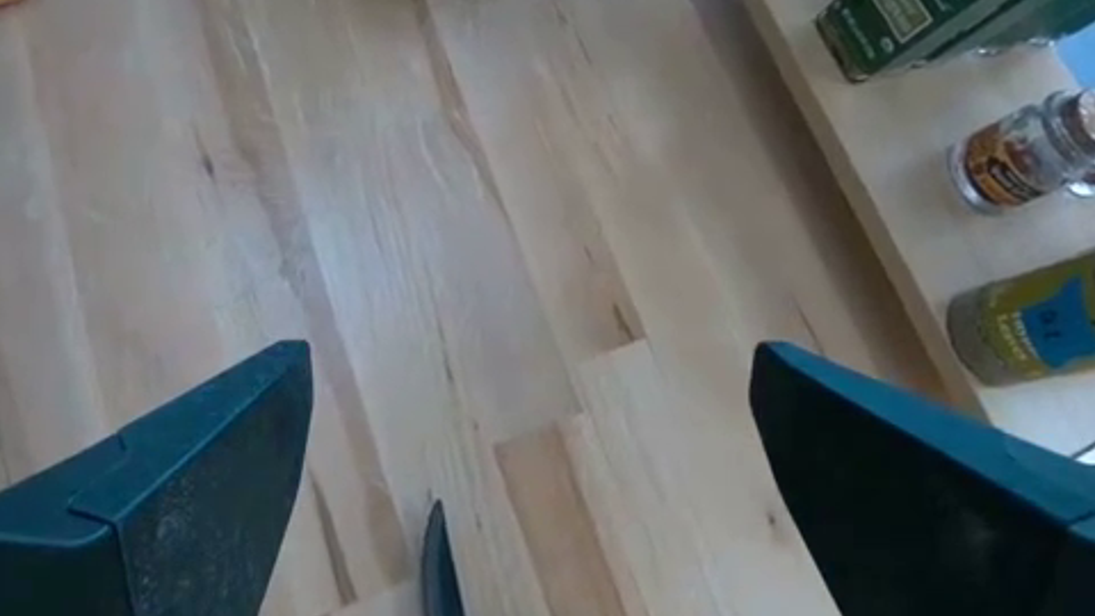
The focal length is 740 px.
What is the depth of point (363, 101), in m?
0.329
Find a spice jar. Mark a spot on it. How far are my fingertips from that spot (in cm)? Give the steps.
Where the fingertips would meet: pixel (535, 368), depth ~ 10.9 cm
Spice jar: pixel (1057, 140), depth ~ 32.1 cm
Ahead = object depth - fingertip depth = 32.1 - 10.9 = 21.2 cm
Right of the fingertips ~ 25.0 cm
Down from the fingertips ~ -6.4 cm
Distance = sqrt(ahead**2 + right**2 + down**2) = sqrt(21.2**2 + 25.0**2 + (-6.4)**2) = 33.4 cm
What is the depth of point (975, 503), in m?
0.065
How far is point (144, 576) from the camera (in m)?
0.062
